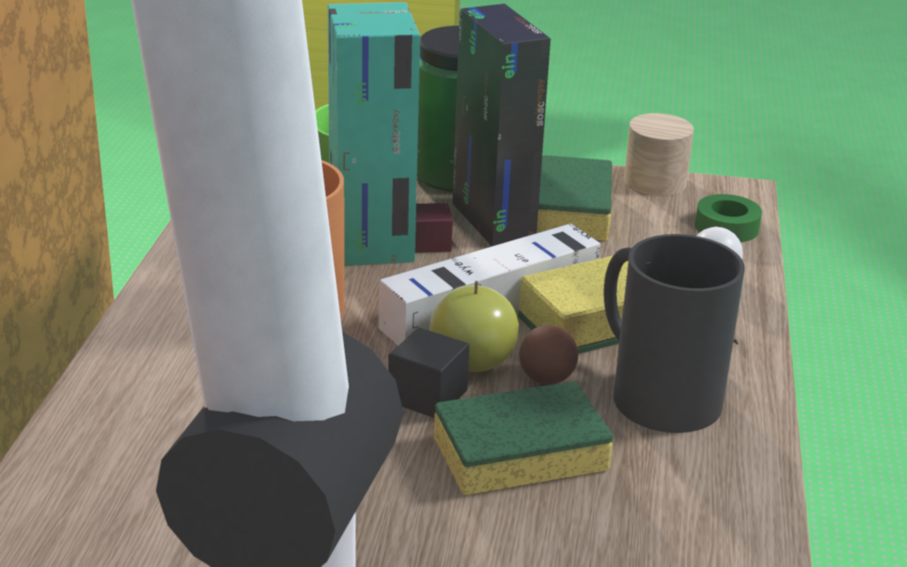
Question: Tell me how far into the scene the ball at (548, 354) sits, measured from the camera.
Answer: Around 100.8 cm

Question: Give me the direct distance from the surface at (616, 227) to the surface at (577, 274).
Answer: Around 16.1 cm

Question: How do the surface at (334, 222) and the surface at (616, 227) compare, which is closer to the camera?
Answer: The surface at (334, 222)

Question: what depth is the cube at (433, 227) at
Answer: Around 118.5 cm

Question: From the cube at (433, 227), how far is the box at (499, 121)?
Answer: Around 10.6 cm

